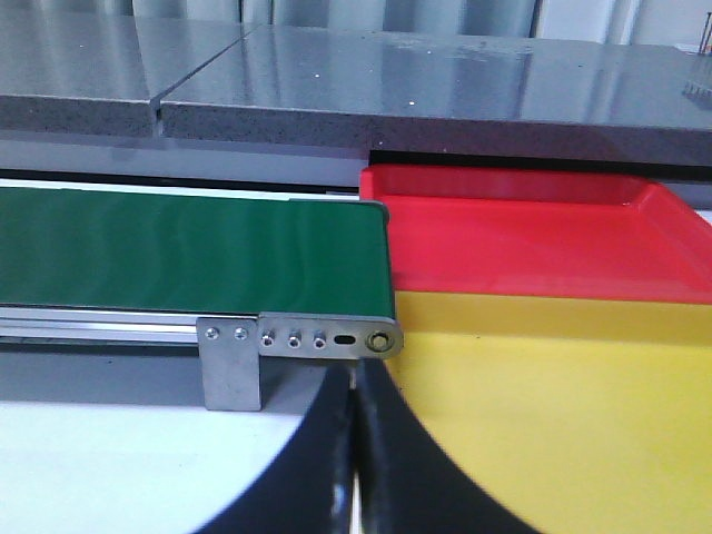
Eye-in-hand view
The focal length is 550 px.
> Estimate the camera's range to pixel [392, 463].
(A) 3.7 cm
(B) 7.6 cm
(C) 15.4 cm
B
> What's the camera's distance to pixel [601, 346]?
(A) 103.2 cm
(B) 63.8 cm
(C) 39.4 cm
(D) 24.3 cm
C
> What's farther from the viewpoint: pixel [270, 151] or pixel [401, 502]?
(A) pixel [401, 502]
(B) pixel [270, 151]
B
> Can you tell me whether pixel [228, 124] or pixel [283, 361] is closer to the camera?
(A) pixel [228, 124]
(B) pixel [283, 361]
B
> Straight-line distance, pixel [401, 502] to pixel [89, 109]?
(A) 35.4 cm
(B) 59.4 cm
B
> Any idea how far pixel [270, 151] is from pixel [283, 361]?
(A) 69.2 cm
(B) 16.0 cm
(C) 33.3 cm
C
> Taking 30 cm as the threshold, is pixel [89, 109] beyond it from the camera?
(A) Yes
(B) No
A
